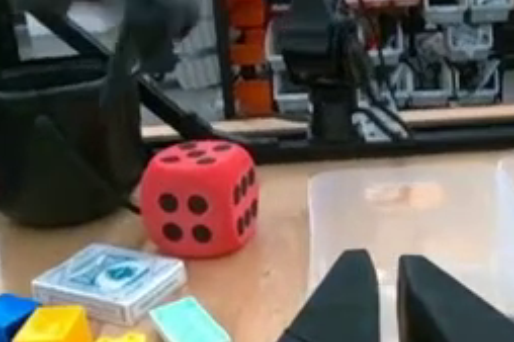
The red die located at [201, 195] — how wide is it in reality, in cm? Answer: Something like 9.7 cm.
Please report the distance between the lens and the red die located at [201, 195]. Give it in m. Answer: The depth is 0.512 m.
